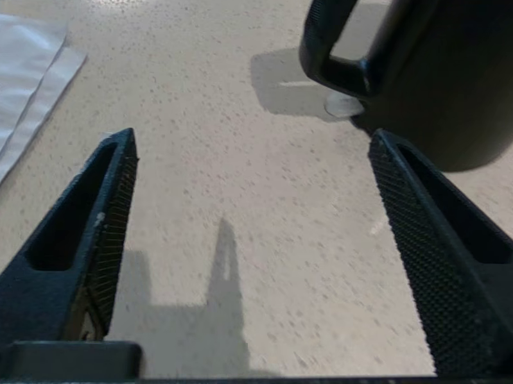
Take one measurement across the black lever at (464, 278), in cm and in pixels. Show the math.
Real span ≈ 2.8 cm
Endpoints: (422, 324), (506, 235)
Apparent span = √((506 - 422)² + (324 - 235)²) = 122 px
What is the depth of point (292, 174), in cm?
33.3
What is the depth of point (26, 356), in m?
0.06
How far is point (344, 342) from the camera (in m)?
0.27
